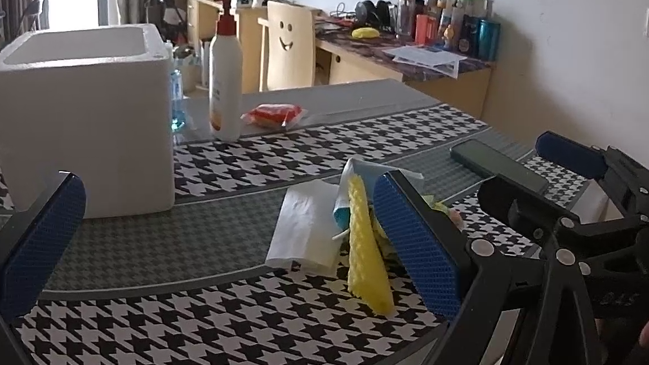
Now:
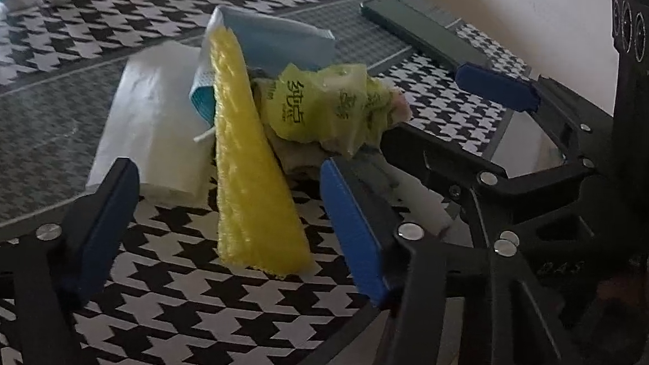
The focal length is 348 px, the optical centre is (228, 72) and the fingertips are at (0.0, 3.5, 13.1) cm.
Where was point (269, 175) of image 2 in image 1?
[375, 255]
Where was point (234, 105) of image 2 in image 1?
[360, 216]
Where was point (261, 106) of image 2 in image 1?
[373, 220]
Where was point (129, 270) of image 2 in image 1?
[287, 306]
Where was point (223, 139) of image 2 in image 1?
[354, 232]
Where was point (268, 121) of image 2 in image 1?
[376, 228]
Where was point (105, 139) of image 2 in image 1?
[277, 236]
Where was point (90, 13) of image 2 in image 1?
[254, 153]
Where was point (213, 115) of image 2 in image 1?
[348, 221]
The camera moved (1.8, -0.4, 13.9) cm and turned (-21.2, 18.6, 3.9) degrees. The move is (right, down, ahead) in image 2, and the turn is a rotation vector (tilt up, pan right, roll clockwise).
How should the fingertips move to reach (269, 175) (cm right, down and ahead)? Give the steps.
In image 1: (375, 255)
Lens distortion: too large to triangulate
Depth ~ 12.2 cm
Right of the camera = (x - centre x) * depth / focal length = (269 - 228) * 12.2 / 348 = 1.4 cm
Down from the camera = (y - centre y) * depth / focal length = (175 - 72) * 12.2 / 348 = 3.6 cm
From the fingertips = (right, down, depth) - fingertips = (1.4, 3.6, 12.2) - (0.0, 3.5, 13.1) = (1.4, 0.1, -0.9) cm
Would closing now pinch that exact spot? yes
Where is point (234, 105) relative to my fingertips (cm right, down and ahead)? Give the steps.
In image 1: (360, 216)
Lens distortion: too large to triangulate
Depth ~ 13.4 cm
Right of the camera = (x - centre x) * depth / focal length = (234 - 228) * 13.4 / 348 = 0.2 cm
Down from the camera = (y - centre y) * depth / focal length = (105 - 72) * 13.4 / 348 = 1.3 cm
From the fingertips = (right, down, depth) - fingertips = (0.2, 1.3, 13.4) - (0.0, 3.5, 13.1) = (0.2, -2.2, 0.3) cm
Would closing now pinch that exact spot? no
